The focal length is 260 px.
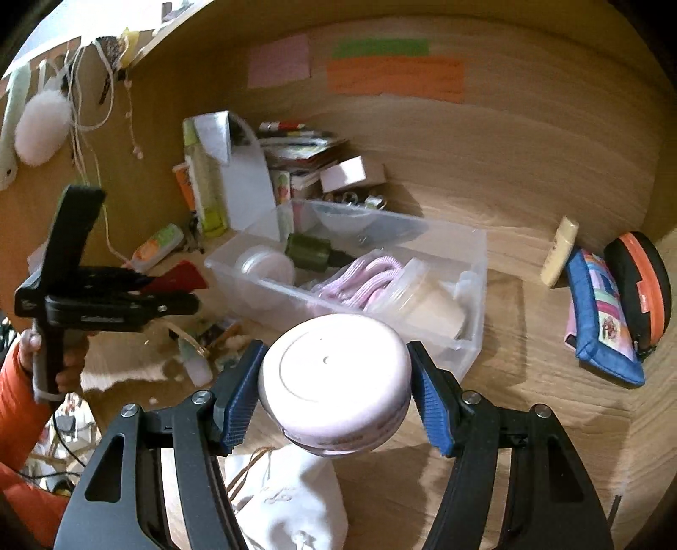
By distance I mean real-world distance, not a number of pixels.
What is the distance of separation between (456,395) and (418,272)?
13.0 cm

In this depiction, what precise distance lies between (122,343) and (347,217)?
1.131 feet

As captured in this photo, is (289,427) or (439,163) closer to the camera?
(289,427)

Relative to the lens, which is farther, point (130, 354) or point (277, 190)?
point (277, 190)

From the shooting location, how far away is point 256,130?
1.327 feet

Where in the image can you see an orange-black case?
(639, 287)

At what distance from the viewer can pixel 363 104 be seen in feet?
1.07

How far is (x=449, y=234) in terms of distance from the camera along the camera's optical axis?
0.27 meters

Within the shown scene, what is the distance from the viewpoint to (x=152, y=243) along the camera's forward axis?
0.38m

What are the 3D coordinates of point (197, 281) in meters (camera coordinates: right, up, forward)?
(-0.124, 0.000, 0.214)

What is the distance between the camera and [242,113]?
43.1 centimetres

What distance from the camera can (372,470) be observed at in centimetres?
15.5

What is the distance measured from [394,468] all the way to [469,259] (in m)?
0.23

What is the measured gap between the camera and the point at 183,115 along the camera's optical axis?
0.37 meters

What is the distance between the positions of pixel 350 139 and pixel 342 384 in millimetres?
388

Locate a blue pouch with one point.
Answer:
[601,313]

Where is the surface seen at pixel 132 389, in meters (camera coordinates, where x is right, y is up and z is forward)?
(-0.222, -0.119, 0.204)

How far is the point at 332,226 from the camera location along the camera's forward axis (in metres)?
0.35

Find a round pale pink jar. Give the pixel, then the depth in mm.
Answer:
[334, 380], 87 mm

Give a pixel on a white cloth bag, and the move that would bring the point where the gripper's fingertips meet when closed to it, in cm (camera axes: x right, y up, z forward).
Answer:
(288, 499), offset (-2.5, -7.6, -3.2)

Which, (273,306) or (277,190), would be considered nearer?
(273,306)
